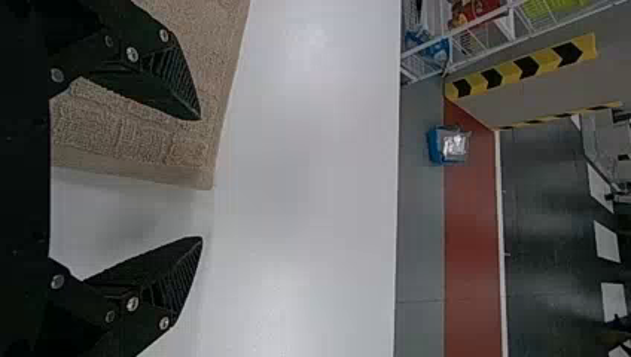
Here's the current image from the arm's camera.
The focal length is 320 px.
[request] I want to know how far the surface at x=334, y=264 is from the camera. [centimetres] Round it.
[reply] 29 cm
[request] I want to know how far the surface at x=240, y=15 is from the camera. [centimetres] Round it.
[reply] 25 cm
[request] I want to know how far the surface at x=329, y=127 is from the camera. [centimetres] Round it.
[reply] 31 cm
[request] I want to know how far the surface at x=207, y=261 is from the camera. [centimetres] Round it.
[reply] 22 cm
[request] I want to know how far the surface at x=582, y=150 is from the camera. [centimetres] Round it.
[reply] 494 cm
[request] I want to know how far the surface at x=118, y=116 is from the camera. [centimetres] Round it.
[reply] 19 cm
